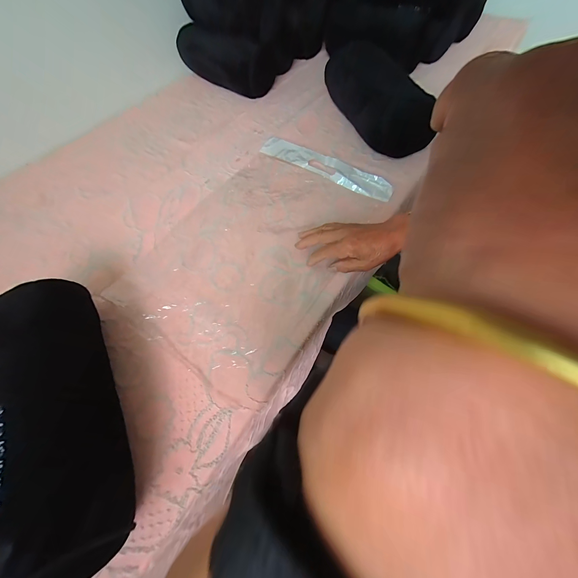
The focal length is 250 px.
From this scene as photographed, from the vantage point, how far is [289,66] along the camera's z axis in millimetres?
724

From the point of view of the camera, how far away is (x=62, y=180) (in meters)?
0.554

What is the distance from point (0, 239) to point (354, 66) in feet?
2.592

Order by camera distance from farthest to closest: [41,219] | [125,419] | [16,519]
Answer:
1. [41,219]
2. [125,419]
3. [16,519]

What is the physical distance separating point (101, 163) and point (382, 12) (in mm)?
819

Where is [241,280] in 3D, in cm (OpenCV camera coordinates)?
(-8.0, -1.4, 41.4)

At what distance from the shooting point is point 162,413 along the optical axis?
325mm

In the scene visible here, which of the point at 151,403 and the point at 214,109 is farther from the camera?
the point at 214,109

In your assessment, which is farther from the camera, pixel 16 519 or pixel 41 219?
pixel 41 219

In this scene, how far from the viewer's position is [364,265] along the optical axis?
0.373 m

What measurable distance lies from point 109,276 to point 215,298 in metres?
0.200

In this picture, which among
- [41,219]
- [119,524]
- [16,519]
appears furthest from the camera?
[41,219]

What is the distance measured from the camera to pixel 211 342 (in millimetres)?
365

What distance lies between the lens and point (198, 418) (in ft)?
1.047

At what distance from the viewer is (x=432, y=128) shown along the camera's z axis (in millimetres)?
499

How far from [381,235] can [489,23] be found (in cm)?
95.6

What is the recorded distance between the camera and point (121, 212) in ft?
1.659

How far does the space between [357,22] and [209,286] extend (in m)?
0.877

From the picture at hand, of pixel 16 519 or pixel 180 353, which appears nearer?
pixel 16 519

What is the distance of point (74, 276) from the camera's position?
43.0 centimetres

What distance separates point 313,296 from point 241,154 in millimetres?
400

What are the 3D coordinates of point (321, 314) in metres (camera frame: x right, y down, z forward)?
(0.050, 0.039, 0.379)

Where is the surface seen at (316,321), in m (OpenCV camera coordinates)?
(0.042, 0.049, 0.374)
